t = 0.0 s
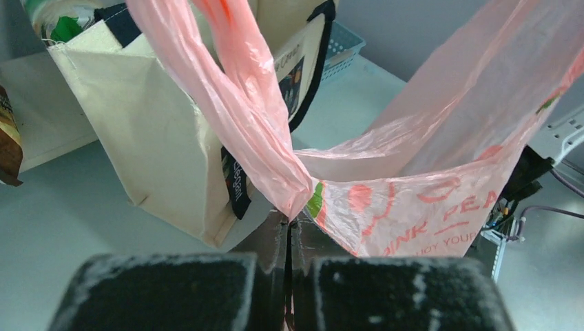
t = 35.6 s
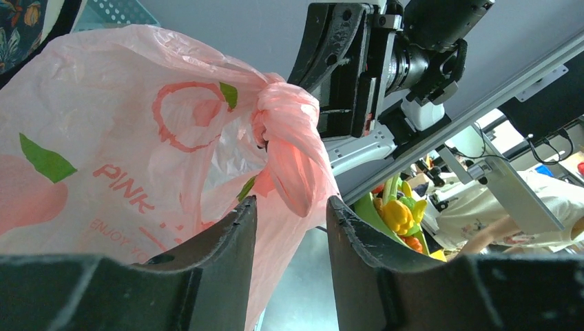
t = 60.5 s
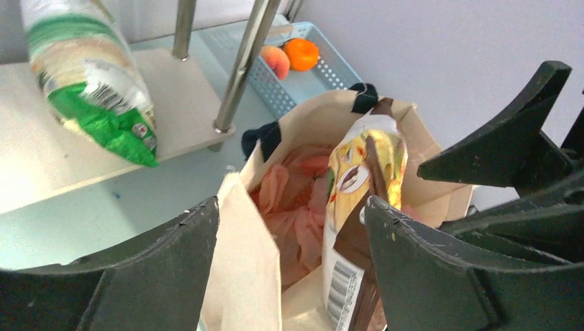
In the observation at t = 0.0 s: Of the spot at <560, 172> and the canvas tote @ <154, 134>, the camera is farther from the spot at <560, 172>.
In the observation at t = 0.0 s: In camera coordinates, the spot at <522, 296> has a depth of 46.6 centimeters.
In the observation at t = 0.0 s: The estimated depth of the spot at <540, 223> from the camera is 56.6 centimeters.
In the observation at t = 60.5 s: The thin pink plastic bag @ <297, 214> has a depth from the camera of 40.0 centimeters.
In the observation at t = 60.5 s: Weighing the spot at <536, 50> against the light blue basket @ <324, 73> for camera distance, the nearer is the spot at <536, 50>.
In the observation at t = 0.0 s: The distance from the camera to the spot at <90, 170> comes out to 43.8 centimeters.
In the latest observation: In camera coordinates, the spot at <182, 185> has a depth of 48.1 centimeters.
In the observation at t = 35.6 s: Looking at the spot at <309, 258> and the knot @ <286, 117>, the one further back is the spot at <309, 258>.
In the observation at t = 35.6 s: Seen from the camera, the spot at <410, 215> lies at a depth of 78.2 centimeters.
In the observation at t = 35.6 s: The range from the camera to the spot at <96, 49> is 16.3 centimeters.
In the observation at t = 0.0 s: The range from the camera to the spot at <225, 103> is 8.5 centimeters.
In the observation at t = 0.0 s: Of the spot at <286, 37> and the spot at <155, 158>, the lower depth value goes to the spot at <155, 158>.
